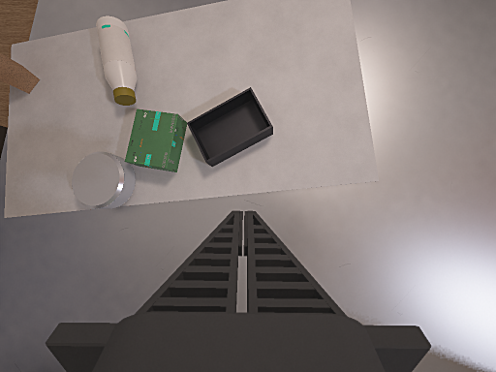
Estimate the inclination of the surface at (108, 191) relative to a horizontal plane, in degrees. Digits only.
0
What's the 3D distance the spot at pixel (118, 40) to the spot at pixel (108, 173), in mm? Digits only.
206
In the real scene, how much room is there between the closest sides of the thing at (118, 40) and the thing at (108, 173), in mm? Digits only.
80
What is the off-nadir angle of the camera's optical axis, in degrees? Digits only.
10
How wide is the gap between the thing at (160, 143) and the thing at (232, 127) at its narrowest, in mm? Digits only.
13
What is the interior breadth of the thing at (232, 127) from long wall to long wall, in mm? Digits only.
61
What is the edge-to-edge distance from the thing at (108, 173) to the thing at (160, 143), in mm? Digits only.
8
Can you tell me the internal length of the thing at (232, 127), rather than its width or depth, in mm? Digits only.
99
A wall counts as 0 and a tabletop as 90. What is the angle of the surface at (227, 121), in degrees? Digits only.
90
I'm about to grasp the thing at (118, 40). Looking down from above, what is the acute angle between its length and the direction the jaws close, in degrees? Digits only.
75
